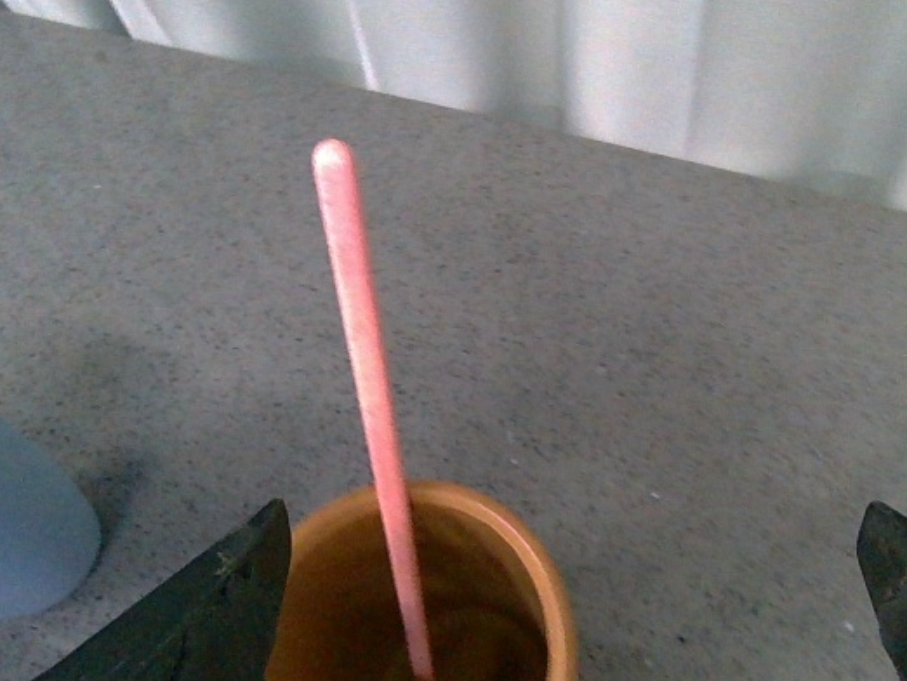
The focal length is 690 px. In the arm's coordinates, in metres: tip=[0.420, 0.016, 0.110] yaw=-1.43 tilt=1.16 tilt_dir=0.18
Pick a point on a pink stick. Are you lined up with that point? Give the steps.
Pink stick: at (336, 172)
Where the gripper would land if lowered vertically: (560, 635)
Offset right in the picture: about -0.039 m
Offset up in the picture: about 0.062 m
Picture right, in the arm's axes = (cos(yaw), sin(yaw)) = (cos(-1.43), sin(-1.43)) = (0.140, -0.990)
Picture up, in the arm's axes = (-sin(yaw), cos(yaw)) = (0.990, 0.140)
Move = offset right * picture right + offset up * picture up = -0.039 * (0.140, -0.990) + 0.062 * (0.990, 0.140) = (0.056, 0.047) m
New position = tip + move = (0.420, 0.016) + (0.056, 0.047) = (0.476, 0.063) m
Length of the move = sqrt(0.056^2 + 0.047^2) = 0.073 m
Lined up (within 0.02 m)? 0.073 >= 0.02, so no
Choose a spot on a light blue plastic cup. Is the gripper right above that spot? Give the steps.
Light blue plastic cup: at (23, 528)
Where the gripper would land if lowered vertically: (560, 635)
Offset right in the picture: about -0.197 m
Offset up in the picture: about 0.058 m
Picture right, in the arm's axes = (cos(yaw), sin(yaw)) = (cos(-1.43), sin(-1.43)) = (0.140, -0.990)
Picture up, in the arm's axes = (-sin(yaw), cos(yaw)) = (0.990, 0.140)
Move = offset right * picture right + offset up * picture up = -0.197 * (0.140, -0.990) + 0.058 * (0.990, 0.140) = (0.030, 0.203) m
New position = tip + move = (0.420, 0.016) + (0.030, 0.203) = (0.450, 0.219) m
Length of the move = sqrt(0.030^2 + 0.203^2) = 0.205 m
Lined up (within 0.02 m)? 0.205 >= 0.02, so no
